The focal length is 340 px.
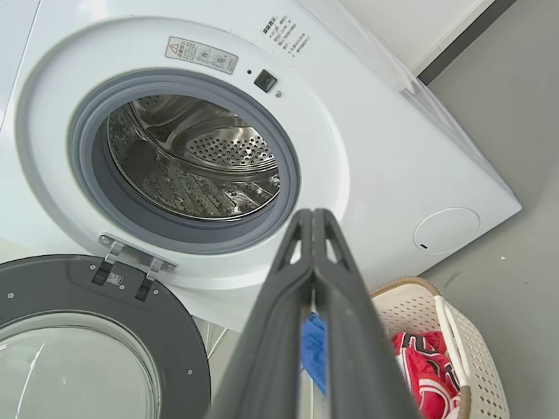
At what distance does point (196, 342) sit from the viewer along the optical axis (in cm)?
64.7

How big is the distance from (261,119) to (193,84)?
0.095 meters

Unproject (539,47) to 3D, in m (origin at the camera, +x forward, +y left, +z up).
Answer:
(0.696, -0.573, 0.359)

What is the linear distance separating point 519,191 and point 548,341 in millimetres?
267

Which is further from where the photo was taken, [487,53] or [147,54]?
[487,53]

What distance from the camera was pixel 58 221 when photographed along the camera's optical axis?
23.69 inches

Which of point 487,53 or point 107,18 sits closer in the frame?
point 107,18

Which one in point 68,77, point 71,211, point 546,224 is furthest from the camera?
point 71,211

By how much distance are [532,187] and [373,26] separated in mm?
598

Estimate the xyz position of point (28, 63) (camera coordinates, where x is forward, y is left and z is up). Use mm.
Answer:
(417, 296, 173)

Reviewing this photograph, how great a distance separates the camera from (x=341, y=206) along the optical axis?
0.544m

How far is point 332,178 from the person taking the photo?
525mm

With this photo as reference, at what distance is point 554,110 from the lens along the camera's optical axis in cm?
60.1

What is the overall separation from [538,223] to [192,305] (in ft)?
2.186

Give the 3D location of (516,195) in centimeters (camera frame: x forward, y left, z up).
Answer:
(59.2, -43.1, 2.5)

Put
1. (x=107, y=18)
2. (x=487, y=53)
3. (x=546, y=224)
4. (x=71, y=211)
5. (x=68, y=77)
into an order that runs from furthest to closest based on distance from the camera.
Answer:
(x=487, y=53) > (x=71, y=211) > (x=546, y=224) > (x=68, y=77) > (x=107, y=18)

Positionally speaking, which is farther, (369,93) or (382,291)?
(382,291)

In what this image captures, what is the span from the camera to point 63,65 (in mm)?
425

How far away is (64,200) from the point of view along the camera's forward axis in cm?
58.9

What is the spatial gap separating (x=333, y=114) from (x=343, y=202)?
0.505ft

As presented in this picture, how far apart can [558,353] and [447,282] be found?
215 millimetres

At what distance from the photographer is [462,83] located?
861 mm

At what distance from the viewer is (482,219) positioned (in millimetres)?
554
